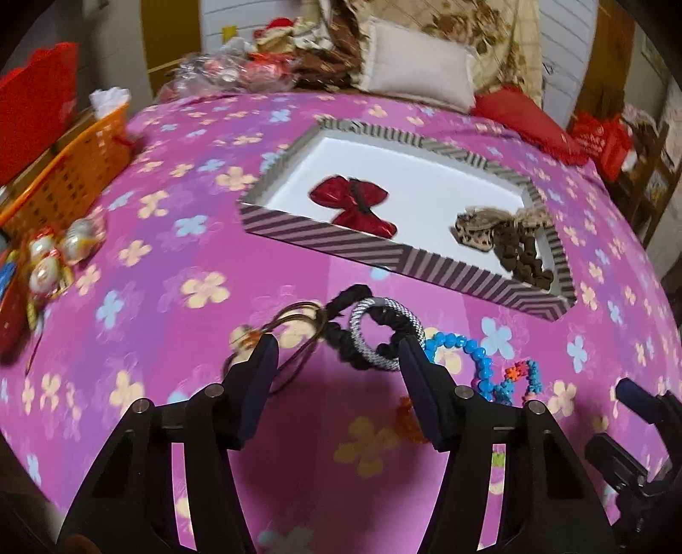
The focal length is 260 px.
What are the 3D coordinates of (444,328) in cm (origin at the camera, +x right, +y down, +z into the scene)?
(8.4, 3.9, 19.3)

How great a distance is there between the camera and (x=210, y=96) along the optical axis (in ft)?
1.75

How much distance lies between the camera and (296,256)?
0.23m

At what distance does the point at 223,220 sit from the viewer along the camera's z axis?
0.824ft

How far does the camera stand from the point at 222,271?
0.21 meters

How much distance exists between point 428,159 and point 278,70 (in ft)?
2.08

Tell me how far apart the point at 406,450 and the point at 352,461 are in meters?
0.04

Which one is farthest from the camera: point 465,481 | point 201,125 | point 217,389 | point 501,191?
point 201,125

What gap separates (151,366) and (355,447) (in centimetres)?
16.0

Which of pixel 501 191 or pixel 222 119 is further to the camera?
pixel 222 119

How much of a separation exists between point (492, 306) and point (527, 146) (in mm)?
611

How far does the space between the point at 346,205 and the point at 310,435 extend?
0.671ft

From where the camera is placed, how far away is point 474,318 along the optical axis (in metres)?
0.20

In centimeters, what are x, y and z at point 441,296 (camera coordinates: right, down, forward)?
(8.8, 1.5, 21.0)

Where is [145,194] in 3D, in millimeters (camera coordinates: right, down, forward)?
(-267, -117, 281)

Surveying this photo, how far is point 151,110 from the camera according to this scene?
46.5cm

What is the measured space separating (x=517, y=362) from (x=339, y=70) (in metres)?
0.86

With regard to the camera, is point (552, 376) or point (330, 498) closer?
point (330, 498)

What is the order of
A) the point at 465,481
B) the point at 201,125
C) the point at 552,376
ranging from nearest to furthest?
the point at 465,481 < the point at 552,376 < the point at 201,125

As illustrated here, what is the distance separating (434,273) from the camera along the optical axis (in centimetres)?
20.4

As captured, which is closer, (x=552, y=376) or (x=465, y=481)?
(x=465, y=481)

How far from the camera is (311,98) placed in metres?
0.52

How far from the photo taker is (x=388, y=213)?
10.40 inches
